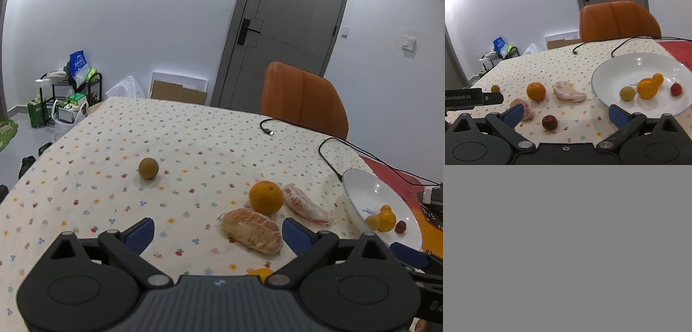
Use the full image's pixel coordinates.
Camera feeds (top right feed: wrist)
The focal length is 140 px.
Query: What is the distance between the camera and the white plate at (625, 63)? No need to be exact. Use a full sentence.
Result: From the viewpoint of this photo, the white plate at (625, 63) is 30cm away.
Query: Give me the range from the camera to the small green-brown fruit at (495, 88). No need to be exact. Use a full sentence.
Result: From the viewpoint of this photo, the small green-brown fruit at (495, 88) is 35cm away.
Query: Quick one: depth of the dark red fruit at (550, 122)? No need to be exact. Use a full sentence.
Result: The distance between the camera and the dark red fruit at (550, 122) comes out to 21cm.
